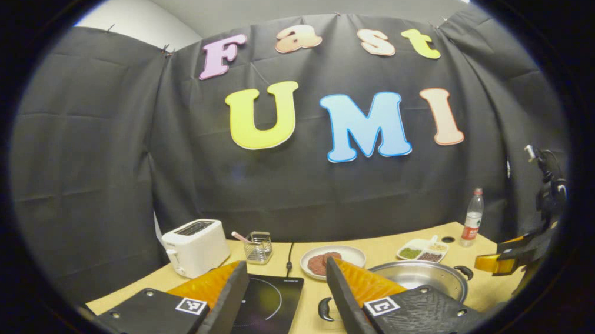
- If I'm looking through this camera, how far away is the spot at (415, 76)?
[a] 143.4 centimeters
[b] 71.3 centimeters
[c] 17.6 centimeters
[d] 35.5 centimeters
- [b] 71.3 centimeters
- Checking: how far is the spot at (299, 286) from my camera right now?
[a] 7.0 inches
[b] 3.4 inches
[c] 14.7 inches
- [c] 14.7 inches
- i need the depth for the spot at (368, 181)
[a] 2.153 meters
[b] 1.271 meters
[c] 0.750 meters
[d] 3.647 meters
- [c] 0.750 meters
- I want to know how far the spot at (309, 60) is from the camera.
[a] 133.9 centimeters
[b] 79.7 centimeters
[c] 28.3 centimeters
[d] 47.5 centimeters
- [b] 79.7 centimeters
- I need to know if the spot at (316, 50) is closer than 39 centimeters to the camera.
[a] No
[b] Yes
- [a] No
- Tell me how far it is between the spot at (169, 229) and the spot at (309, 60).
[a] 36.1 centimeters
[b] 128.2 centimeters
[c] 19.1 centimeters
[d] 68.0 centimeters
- [b] 128.2 centimeters
